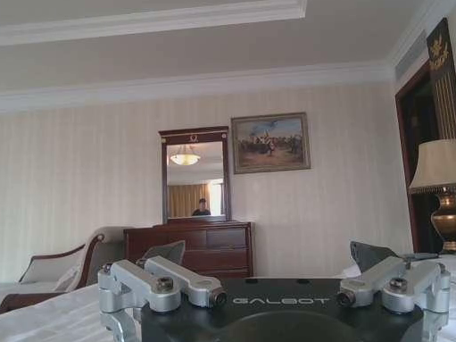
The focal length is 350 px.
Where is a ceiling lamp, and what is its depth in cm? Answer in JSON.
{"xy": [186, 156], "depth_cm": 362.7}
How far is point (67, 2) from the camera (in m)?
2.614
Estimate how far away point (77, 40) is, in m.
2.948
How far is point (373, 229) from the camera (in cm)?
342.8
